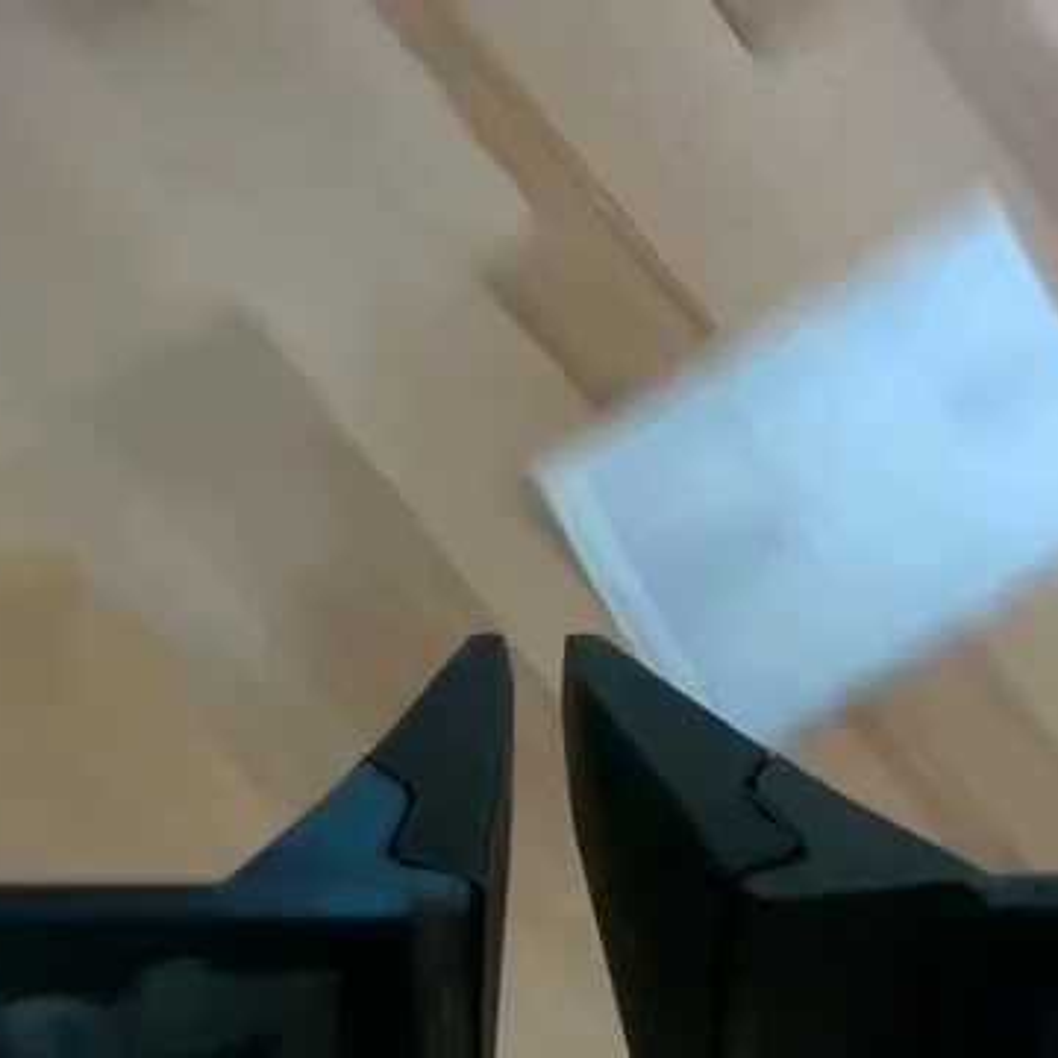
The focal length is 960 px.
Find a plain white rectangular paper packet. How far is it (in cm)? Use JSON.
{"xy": [812, 509], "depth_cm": 14.5}
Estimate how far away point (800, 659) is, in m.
0.145
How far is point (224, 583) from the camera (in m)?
0.138
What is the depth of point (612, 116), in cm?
14.3
